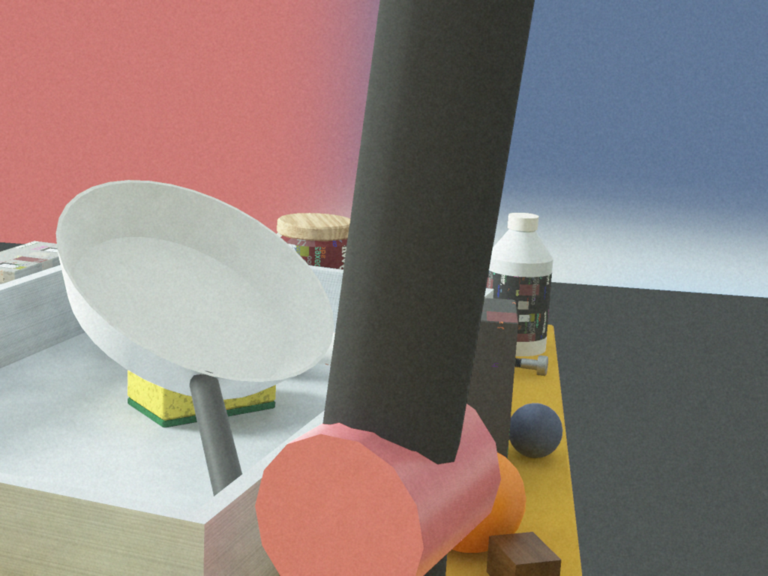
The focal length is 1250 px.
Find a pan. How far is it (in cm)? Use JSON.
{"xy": [191, 299], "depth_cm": 105.0}
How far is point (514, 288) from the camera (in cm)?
123.5
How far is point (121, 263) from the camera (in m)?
1.042
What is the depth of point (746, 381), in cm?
417.4
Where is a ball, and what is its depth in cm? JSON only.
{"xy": [535, 430], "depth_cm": 95.4}
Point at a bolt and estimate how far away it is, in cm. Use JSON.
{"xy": [534, 364], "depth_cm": 118.7}
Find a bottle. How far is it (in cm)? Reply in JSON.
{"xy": [523, 280], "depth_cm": 123.3}
